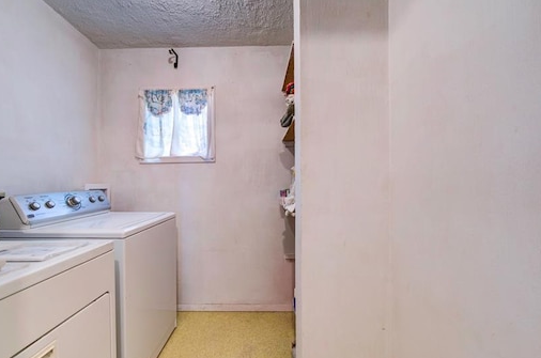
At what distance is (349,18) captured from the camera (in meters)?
1.21

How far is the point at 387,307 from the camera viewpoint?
1187 millimetres

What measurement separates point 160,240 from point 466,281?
159 centimetres

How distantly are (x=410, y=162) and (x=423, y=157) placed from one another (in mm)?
89

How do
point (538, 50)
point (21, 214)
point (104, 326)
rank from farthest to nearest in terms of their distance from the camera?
point (21, 214)
point (104, 326)
point (538, 50)

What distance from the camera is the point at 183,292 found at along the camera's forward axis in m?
2.17

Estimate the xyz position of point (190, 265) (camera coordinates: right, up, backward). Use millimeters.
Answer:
(-746, -803, -2185)

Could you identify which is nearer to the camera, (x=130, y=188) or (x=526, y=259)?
(x=526, y=259)

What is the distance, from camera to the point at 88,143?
6.73 ft

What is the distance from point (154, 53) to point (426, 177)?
2.39 metres

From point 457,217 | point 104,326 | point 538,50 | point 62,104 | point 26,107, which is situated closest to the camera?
point 538,50

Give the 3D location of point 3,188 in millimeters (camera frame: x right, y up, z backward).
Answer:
(-1559, -57, -1329)

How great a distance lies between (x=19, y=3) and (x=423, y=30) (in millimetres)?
2259

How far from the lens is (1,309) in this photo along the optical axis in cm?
59

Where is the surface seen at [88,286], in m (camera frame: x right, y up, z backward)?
(-0.73, -0.43, -0.92)

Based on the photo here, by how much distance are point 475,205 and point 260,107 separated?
1.82 m

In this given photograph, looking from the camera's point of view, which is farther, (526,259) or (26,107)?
(26,107)

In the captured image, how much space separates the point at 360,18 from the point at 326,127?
56 cm

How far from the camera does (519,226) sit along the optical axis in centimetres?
61

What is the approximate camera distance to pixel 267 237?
2223mm

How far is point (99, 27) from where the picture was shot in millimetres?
1887

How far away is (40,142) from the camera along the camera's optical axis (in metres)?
1.58

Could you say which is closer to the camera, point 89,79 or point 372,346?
point 372,346
